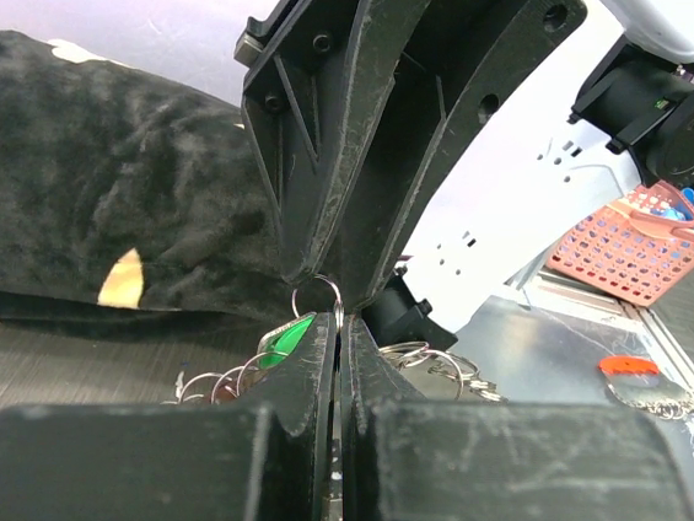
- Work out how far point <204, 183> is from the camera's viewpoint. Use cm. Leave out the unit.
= 40.1
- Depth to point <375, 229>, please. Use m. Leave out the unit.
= 0.164
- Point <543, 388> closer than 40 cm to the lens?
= no
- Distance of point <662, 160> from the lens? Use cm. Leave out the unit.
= 33.8
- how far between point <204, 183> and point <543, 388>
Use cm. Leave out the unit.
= 48.1
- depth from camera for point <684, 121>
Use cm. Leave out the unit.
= 32.1
